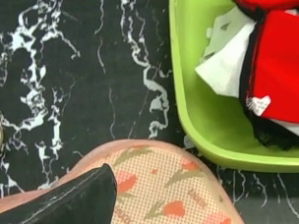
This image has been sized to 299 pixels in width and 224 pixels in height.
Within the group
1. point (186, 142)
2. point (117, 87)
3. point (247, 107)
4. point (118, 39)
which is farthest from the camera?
point (118, 39)

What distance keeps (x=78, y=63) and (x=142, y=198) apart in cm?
20.2

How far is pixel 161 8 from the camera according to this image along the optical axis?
23.41 inches

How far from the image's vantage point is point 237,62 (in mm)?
443

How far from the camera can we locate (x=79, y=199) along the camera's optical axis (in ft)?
0.411

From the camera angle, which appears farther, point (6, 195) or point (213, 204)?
point (6, 195)

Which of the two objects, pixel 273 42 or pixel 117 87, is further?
pixel 117 87

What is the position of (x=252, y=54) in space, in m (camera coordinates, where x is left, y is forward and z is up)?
(-0.105, 0.429, 0.059)

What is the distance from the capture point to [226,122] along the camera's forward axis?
0.500 m

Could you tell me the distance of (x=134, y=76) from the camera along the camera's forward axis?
21.17 inches

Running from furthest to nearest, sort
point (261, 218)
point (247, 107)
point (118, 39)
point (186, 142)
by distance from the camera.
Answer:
point (118, 39), point (186, 142), point (261, 218), point (247, 107)

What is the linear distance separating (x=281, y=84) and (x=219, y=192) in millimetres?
126

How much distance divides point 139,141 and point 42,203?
1.081 feet

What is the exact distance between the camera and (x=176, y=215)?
1.373 ft

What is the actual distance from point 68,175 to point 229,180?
17.0cm

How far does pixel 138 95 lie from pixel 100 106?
0.147 feet

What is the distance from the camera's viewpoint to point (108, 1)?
597mm

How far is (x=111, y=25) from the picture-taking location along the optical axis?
576 millimetres

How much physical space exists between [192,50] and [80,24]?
0.481 ft

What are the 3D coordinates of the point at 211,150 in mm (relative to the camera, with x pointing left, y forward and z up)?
(-60, 403, -37)

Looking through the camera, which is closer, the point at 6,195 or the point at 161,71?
the point at 6,195

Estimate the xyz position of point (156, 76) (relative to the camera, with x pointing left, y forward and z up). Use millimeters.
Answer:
(-11, 538, 43)

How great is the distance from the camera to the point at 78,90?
1.728 feet
